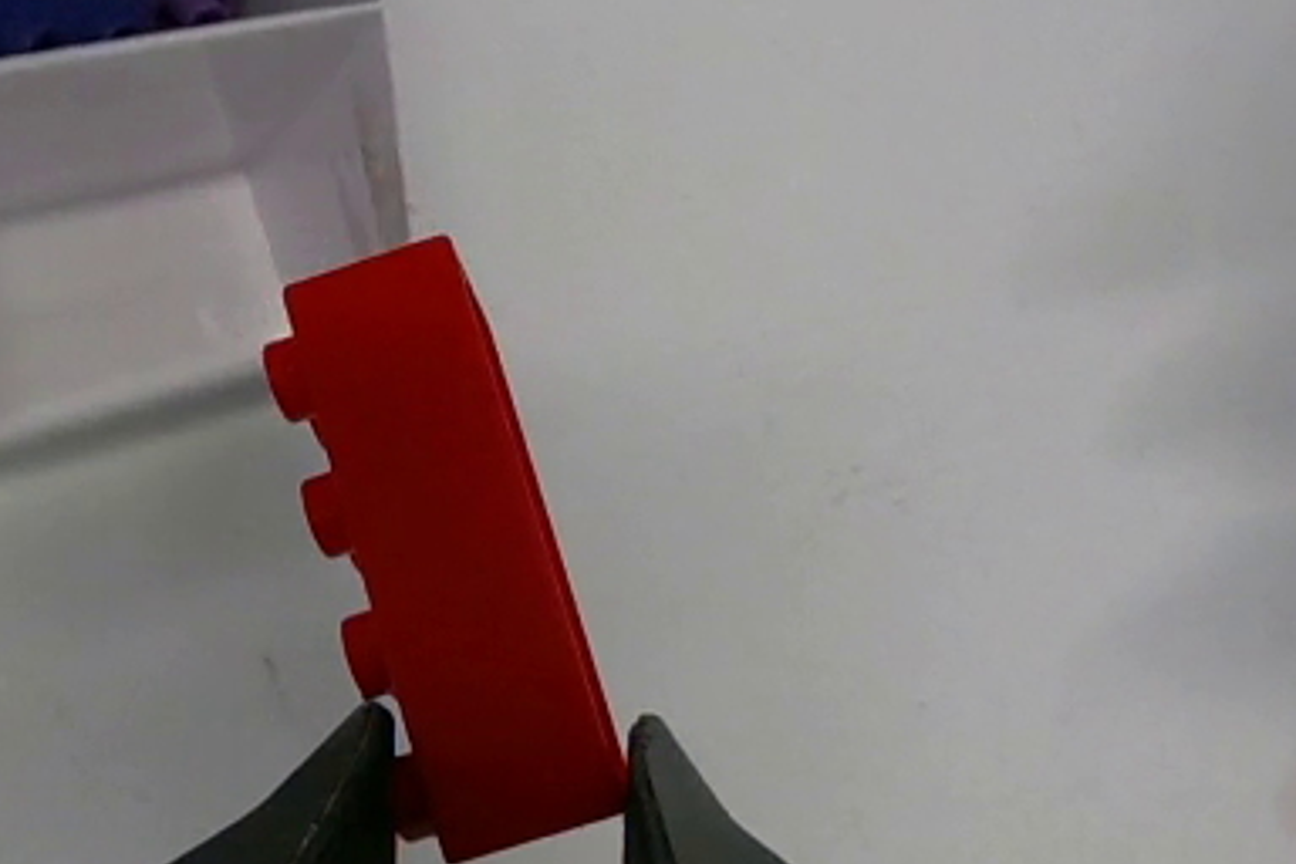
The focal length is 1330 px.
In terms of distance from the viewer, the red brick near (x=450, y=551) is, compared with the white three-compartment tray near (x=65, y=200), closer.
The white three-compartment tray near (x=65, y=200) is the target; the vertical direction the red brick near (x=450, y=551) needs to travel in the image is up.
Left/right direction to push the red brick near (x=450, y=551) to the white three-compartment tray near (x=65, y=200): left.
